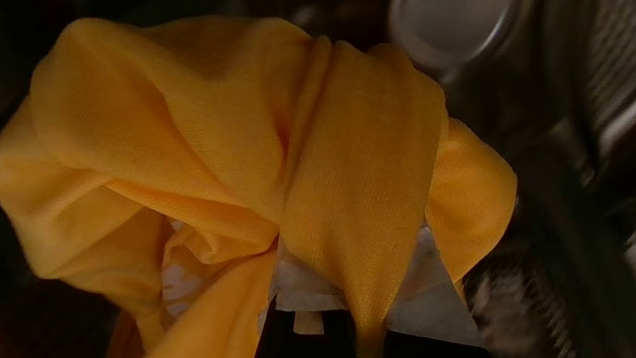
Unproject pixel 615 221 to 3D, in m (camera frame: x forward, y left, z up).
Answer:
(0.459, -0.288, -0.042)

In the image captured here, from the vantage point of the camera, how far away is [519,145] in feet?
1.738

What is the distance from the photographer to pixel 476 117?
53.0 centimetres

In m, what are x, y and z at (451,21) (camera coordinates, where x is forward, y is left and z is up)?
(0.484, -0.133, 0.157)

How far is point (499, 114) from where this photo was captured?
528 mm

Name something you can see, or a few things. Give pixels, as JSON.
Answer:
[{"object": "yellow garment", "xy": [219, 150]}]

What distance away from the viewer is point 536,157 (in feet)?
1.711

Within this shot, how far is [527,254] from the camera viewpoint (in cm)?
49.5

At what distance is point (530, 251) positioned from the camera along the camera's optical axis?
0.494 metres

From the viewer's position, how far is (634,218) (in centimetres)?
46.4

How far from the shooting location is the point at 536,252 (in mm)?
485
